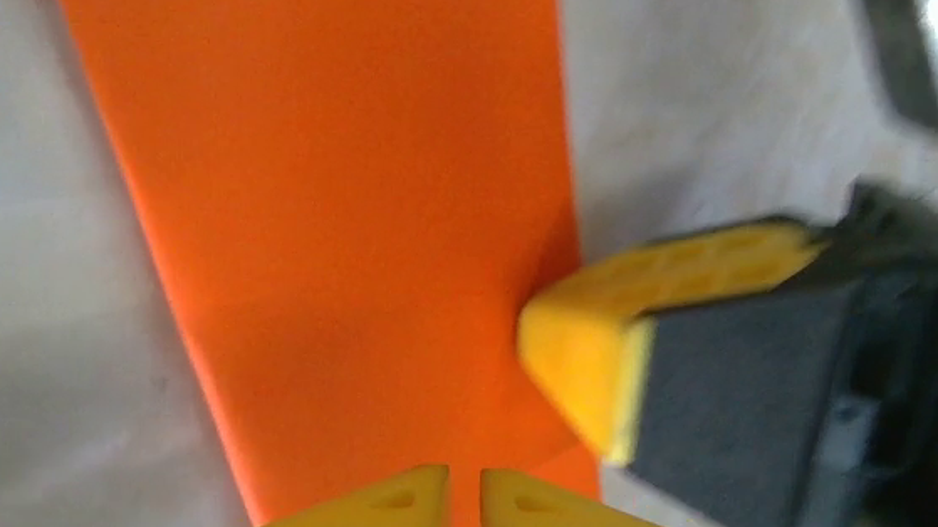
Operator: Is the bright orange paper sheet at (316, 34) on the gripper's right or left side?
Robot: Left.
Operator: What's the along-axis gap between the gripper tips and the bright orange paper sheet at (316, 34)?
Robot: 4.7 cm.
